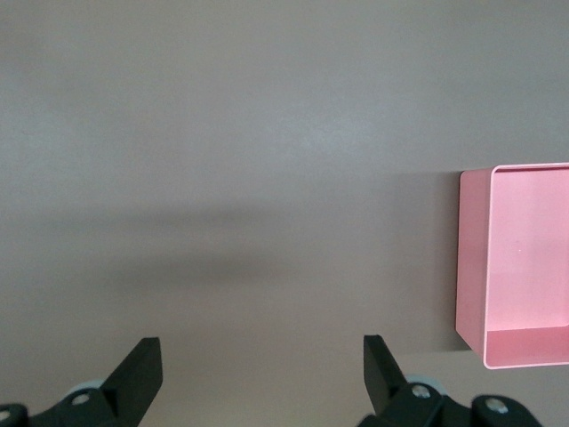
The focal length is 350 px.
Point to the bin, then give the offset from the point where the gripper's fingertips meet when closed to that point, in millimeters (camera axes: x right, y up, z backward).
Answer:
(471, 258), offset (320, -13, -409)

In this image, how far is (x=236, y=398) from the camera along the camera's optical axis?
637mm

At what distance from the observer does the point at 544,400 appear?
0.667 meters

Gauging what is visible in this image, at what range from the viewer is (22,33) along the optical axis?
0.536 m

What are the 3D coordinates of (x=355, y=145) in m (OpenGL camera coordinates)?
(0.116, 0.118, -0.583)

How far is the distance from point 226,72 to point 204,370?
0.524 metres

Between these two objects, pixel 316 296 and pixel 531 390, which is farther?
pixel 531 390

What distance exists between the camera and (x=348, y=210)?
1.962 ft

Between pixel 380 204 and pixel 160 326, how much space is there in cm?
44.5

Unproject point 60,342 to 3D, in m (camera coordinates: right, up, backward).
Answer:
(-0.403, -0.228, -0.608)

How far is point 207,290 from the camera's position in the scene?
1.990ft

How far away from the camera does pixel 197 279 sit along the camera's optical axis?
603 mm

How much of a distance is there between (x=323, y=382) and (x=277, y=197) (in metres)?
0.355

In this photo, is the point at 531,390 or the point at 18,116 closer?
the point at 18,116

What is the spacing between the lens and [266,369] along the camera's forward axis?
632 mm

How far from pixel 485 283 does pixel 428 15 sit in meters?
0.441

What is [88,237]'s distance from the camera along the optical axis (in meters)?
0.584
